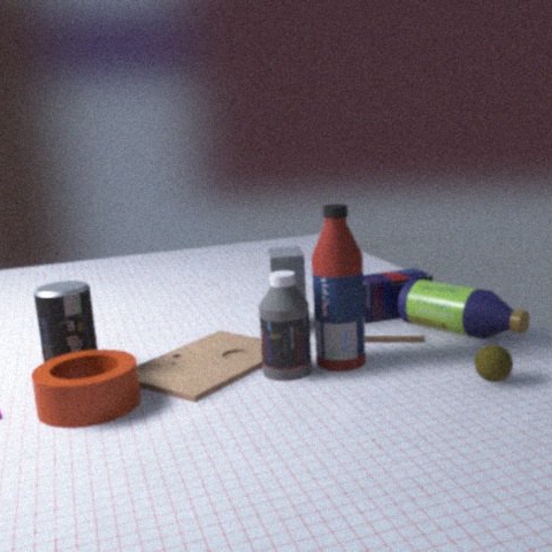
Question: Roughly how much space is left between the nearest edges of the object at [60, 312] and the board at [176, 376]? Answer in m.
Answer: roughly 0.023 metres

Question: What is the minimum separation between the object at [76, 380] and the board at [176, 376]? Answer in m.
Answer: roughly 0.008 metres

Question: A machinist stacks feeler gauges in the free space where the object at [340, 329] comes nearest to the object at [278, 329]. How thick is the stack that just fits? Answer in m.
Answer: roughly 0.010 metres

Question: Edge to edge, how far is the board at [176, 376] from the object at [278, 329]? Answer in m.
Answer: roughly 0.007 metres

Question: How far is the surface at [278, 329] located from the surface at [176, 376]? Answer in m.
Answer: roughly 0.142 metres

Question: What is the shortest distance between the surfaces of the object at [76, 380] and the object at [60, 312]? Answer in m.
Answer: roughly 0.007 metres

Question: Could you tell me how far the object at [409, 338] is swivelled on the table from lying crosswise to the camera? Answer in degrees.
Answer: roughly 9°

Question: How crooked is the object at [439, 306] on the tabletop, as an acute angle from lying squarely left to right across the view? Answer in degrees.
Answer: roughly 46°

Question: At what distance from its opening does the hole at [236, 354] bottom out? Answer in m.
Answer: roughly 0.005 metres

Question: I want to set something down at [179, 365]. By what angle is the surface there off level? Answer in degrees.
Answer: roughly 0°

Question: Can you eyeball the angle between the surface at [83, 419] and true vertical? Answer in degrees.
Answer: roughly 0°

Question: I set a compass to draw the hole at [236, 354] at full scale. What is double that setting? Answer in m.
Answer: roughly 0.039 metres

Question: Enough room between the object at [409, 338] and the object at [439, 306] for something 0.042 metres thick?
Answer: no

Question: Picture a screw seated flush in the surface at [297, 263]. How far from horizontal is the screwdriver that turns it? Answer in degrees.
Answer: roughly 0°

